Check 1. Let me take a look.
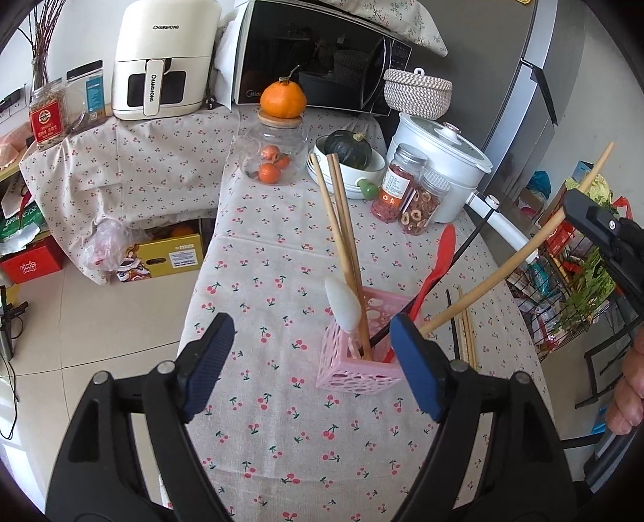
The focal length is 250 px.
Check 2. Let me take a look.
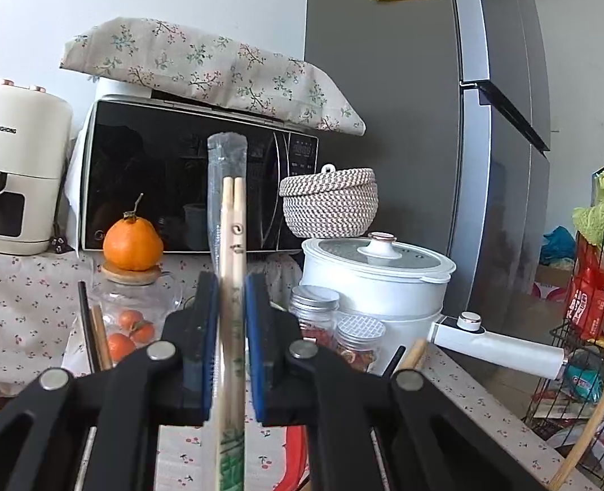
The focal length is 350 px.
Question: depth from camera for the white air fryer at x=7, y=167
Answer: 38.7 cm

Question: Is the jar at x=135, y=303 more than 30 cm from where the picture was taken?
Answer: yes

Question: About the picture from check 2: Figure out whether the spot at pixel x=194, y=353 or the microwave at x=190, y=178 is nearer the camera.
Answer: the spot at pixel x=194, y=353

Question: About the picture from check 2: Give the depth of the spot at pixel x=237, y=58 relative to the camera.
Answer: 52.5 cm

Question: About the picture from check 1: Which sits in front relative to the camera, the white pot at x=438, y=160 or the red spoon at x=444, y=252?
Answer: the red spoon

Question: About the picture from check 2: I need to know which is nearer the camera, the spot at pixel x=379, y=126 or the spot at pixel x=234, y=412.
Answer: the spot at pixel x=234, y=412

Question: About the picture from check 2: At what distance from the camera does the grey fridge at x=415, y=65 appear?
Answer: 68.6 cm

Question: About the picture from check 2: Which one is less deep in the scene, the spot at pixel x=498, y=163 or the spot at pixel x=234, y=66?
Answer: the spot at pixel x=234, y=66

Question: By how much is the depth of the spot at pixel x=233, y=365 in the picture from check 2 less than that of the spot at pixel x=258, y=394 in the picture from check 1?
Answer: 10.6 cm

